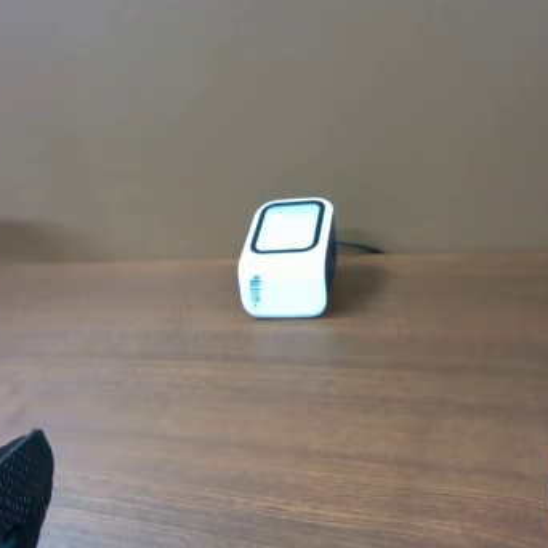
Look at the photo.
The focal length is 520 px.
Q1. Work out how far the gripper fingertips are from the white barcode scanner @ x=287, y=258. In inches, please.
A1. 16.6

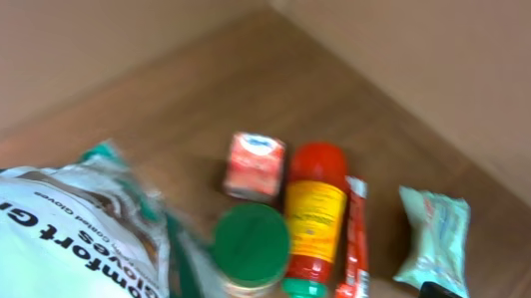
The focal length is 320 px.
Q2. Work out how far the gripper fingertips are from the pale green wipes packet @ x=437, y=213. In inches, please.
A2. 12.1

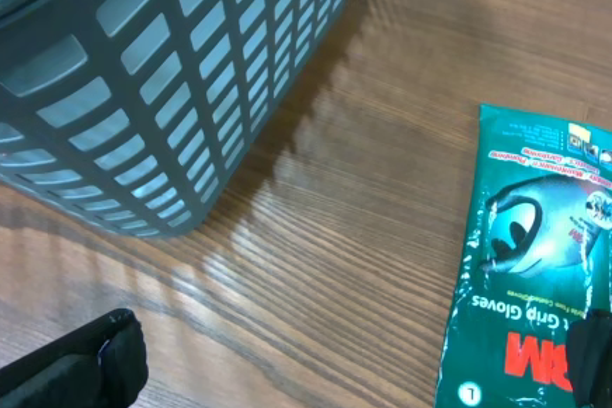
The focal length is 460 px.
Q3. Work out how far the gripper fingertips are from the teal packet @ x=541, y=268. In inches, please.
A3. 11.7

